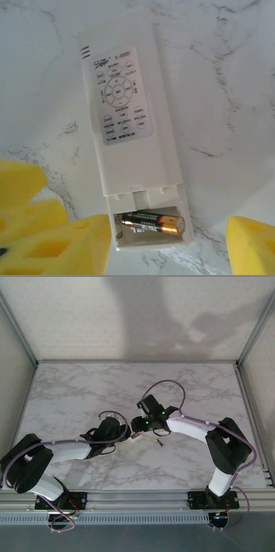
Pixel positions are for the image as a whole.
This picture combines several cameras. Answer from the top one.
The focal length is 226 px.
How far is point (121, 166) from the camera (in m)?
0.144
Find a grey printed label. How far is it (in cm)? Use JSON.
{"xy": [118, 94], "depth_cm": 14.5}
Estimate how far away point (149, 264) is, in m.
0.156
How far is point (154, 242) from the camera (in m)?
0.142
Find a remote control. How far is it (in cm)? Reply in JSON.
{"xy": [130, 160], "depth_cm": 14.2}
